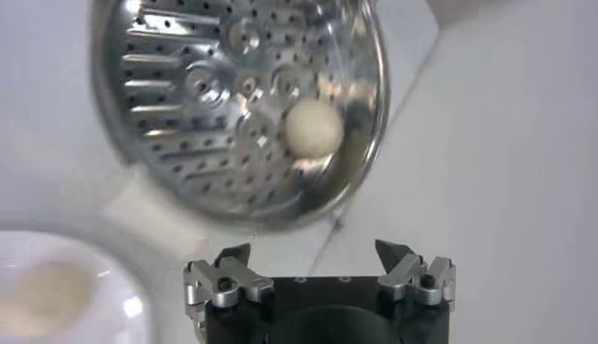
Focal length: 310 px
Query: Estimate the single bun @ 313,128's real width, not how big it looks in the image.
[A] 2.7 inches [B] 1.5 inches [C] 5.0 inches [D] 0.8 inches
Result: [A]
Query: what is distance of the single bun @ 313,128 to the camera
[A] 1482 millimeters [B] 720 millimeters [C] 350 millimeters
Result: [C]
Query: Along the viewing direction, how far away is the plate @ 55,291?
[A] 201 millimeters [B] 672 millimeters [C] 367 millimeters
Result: [C]
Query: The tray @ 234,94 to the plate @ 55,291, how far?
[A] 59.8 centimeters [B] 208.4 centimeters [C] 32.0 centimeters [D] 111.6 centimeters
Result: [C]
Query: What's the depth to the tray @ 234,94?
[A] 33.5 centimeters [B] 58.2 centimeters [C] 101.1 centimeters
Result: [A]
